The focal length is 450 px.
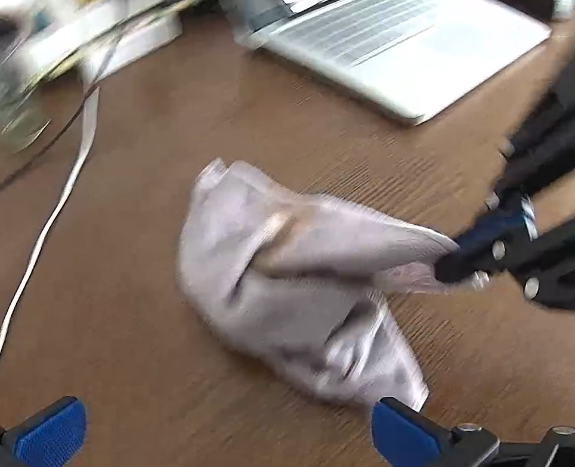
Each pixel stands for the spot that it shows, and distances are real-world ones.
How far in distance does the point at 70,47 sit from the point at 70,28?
0.078 feet

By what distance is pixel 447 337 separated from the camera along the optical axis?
0.249 meters

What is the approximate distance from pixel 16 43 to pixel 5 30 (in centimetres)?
3.0

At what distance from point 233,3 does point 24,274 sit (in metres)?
0.348

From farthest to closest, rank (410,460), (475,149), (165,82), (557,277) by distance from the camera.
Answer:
1. (165,82)
2. (475,149)
3. (557,277)
4. (410,460)

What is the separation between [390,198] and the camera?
1.032 ft

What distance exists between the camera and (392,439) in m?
0.114

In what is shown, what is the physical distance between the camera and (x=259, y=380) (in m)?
0.240

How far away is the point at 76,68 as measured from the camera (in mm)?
479

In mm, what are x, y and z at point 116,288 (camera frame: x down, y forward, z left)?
(35, 282, 113)

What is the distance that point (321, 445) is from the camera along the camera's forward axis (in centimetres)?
21.6

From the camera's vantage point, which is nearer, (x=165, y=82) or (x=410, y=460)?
(x=410, y=460)

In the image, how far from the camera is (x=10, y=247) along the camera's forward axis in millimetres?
313

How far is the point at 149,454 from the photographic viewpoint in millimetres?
214

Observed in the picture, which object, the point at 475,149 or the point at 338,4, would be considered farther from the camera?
the point at 338,4

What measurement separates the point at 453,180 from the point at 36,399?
32.8 cm

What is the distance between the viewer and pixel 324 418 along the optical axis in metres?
0.225

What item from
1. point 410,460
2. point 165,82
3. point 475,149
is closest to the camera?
point 410,460

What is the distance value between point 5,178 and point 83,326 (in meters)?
0.206

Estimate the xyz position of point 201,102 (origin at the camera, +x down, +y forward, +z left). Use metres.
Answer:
(-0.123, 0.402, 0.076)

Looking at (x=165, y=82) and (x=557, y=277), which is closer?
(x=557, y=277)

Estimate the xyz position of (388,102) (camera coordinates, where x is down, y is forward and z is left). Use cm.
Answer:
(-11.2, 36.6, -8.7)

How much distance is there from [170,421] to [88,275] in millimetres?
124
